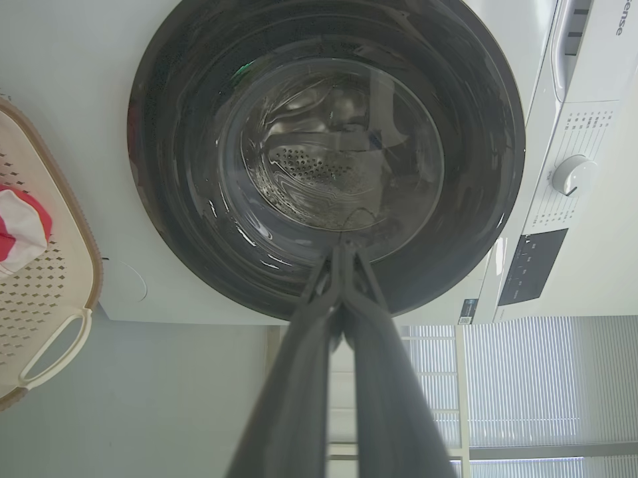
1. For the log: distance between the door at <191, 219> and the spot at pixel <113, 81> (centimetres)? A rough figure will do. Don't use digits.
nineteen centimetres
